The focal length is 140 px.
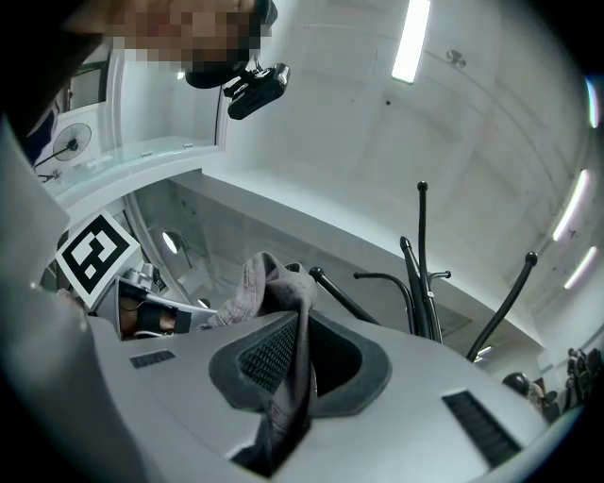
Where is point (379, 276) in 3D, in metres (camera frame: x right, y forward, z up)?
(0.195, 0.326, -0.090)

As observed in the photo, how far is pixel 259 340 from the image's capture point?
0.06 metres

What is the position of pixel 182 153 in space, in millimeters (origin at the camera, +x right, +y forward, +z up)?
(-887, 776, 653)

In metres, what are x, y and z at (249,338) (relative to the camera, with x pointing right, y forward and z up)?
(-0.026, 0.061, -0.049)

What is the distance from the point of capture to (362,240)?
825 mm

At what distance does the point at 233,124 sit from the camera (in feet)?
3.33

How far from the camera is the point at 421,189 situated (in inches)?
8.81

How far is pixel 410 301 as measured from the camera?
0.684 feet

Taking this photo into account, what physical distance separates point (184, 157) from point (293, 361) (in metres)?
1.34

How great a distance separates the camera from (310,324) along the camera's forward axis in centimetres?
9.6

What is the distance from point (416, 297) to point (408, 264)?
0.10 meters

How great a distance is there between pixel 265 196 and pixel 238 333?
3.160 ft

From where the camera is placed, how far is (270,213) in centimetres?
97.4

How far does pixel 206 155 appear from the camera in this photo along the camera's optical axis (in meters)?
0.96

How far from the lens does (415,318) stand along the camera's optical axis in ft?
0.58
